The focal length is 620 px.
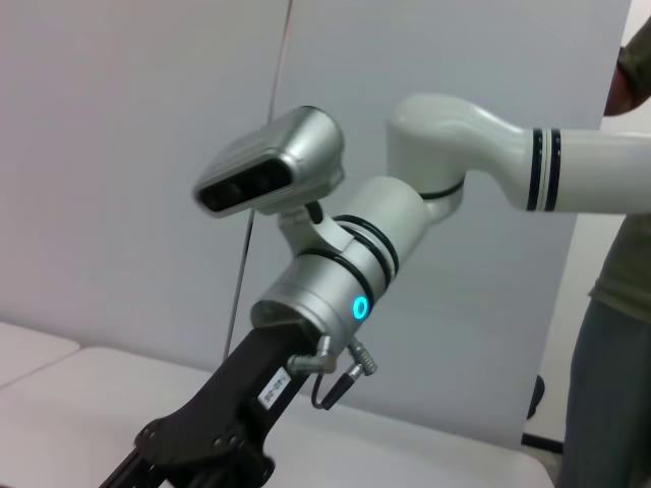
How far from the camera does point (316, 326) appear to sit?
0.390 meters

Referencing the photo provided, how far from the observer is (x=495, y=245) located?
29.59 inches

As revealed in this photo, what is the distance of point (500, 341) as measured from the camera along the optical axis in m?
0.764

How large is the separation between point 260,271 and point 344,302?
392 mm

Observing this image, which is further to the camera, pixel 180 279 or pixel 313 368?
pixel 180 279

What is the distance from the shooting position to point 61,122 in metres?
0.802

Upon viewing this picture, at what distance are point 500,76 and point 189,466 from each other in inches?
22.94

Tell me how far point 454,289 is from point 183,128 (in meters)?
0.392

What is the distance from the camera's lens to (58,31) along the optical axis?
0.790 meters

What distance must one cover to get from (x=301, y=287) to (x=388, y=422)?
0.404 meters

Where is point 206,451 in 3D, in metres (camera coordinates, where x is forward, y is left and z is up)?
(0.320, 0.057, -0.105)

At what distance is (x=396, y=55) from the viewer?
73.9cm

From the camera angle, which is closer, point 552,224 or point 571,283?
point 552,224

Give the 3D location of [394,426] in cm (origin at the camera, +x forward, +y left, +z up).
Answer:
(74.4, -9.0, -21.4)

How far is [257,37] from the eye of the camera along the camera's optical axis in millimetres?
758

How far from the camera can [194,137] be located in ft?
2.563

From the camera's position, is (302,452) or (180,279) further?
(180,279)
